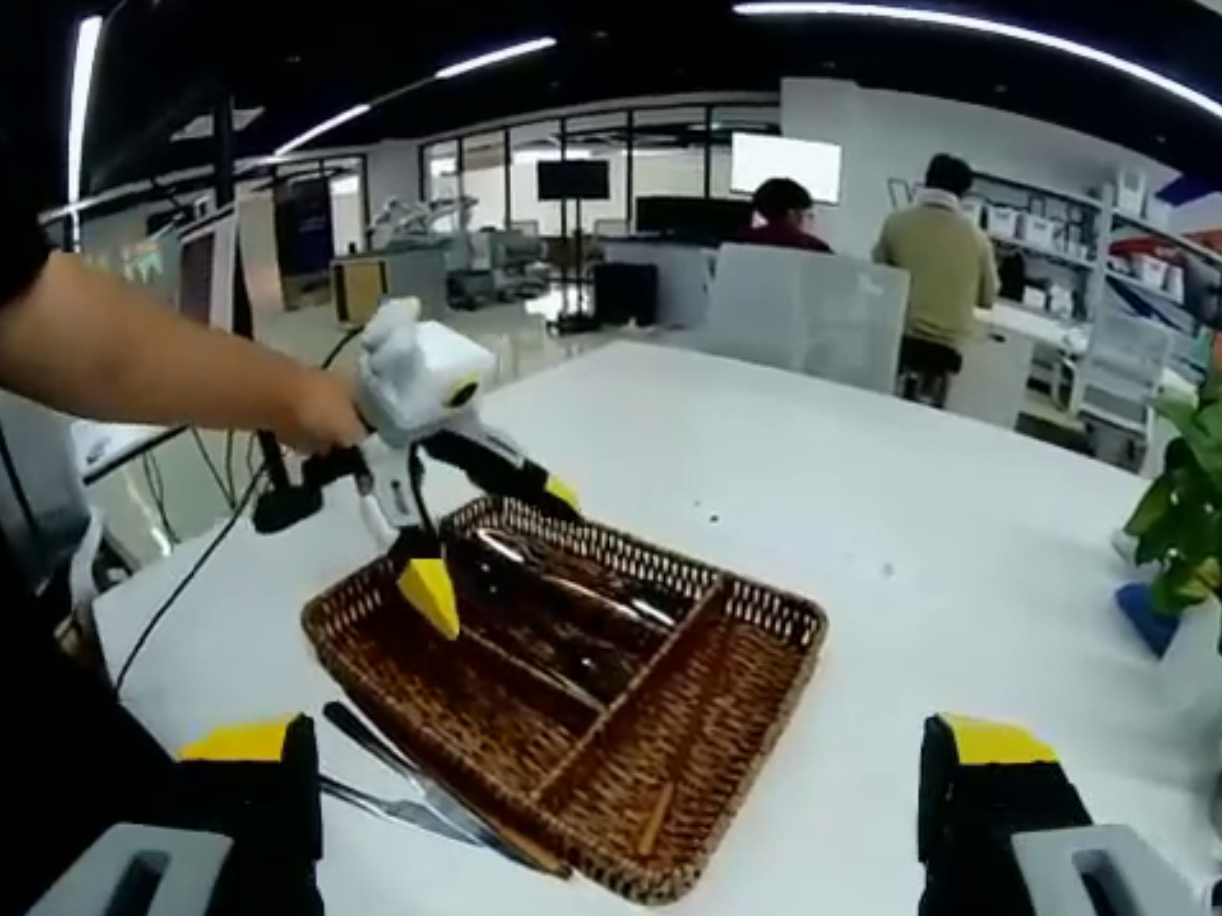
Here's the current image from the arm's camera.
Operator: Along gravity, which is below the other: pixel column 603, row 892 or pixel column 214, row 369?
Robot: pixel column 603, row 892
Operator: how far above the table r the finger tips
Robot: 21.7 cm
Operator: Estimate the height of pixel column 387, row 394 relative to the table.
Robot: 22.5 cm
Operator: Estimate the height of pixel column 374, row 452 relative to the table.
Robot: 18.9 cm
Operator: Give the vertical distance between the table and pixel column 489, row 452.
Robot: 16.4 cm
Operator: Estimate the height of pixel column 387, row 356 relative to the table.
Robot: 24.9 cm
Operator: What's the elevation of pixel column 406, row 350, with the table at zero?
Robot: 25.1 cm
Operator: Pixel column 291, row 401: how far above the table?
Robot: 22.2 cm
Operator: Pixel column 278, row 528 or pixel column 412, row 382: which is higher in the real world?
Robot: pixel column 412, row 382
